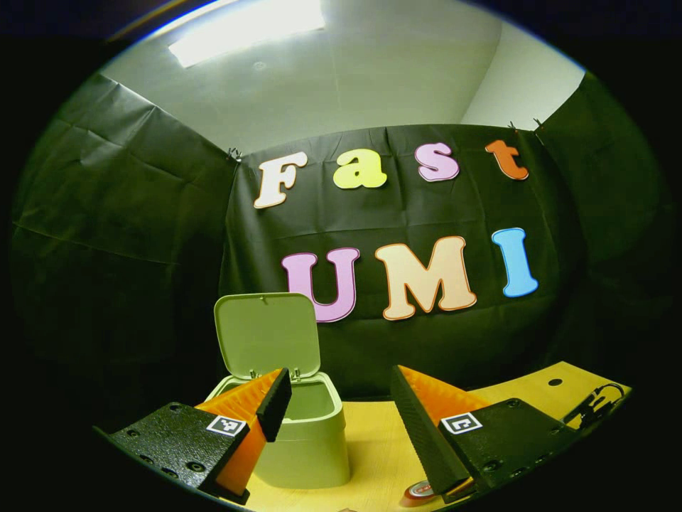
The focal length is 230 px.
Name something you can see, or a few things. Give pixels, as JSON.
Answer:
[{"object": "pale green plastic desktop bin", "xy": [306, 441]}]

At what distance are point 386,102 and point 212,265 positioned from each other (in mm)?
2060

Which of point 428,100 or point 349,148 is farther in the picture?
point 428,100

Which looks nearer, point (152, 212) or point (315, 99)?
point (152, 212)

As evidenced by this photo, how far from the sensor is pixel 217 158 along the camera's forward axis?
903 millimetres

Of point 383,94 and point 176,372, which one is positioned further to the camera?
point 383,94

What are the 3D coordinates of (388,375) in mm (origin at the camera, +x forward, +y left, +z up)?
(697, -171, -489)

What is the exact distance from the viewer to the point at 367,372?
71.8 centimetres

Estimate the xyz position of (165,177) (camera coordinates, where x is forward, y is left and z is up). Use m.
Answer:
(0.610, 0.669, 0.341)

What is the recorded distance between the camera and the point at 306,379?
36.5 cm

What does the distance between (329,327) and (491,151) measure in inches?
42.49

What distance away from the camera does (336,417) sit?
0.211 m

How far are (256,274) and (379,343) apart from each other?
0.574 meters

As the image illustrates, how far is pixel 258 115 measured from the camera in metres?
1.690

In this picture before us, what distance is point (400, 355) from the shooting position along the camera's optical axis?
0.698 m

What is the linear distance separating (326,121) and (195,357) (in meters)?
2.348

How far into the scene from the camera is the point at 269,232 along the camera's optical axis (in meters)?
0.906

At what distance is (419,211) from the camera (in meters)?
0.786
